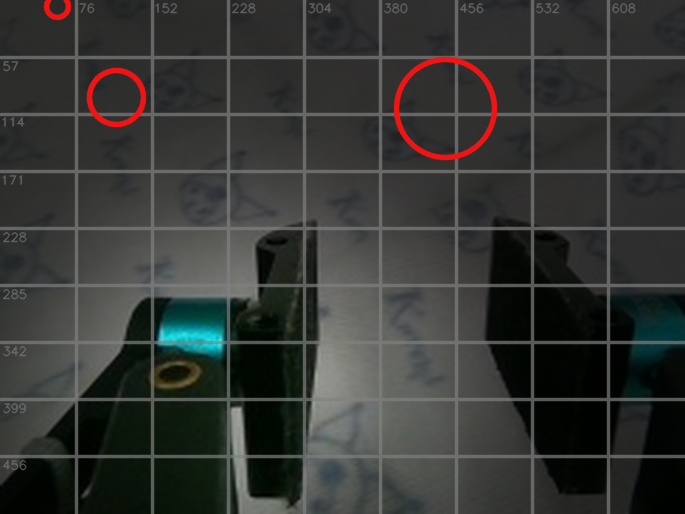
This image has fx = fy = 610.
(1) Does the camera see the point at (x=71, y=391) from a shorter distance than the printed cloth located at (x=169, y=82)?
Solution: Yep.
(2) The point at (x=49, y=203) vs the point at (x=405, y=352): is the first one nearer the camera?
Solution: Nope.
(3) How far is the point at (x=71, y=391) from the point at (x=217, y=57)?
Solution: Best guess: 12.9 cm.
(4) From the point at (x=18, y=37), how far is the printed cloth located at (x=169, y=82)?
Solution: Looks like 7.3 cm.
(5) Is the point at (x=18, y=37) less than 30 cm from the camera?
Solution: Yep.
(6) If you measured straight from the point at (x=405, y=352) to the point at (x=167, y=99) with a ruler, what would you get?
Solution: Around 12.3 cm.
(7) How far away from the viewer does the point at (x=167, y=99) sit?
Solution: The point at (x=167, y=99) sits about 20.8 cm away.
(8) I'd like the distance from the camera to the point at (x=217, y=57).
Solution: Around 22.0 cm.
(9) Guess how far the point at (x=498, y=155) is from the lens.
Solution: 18.7 cm, roughly.
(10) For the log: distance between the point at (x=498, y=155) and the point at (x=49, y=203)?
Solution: 13.8 cm
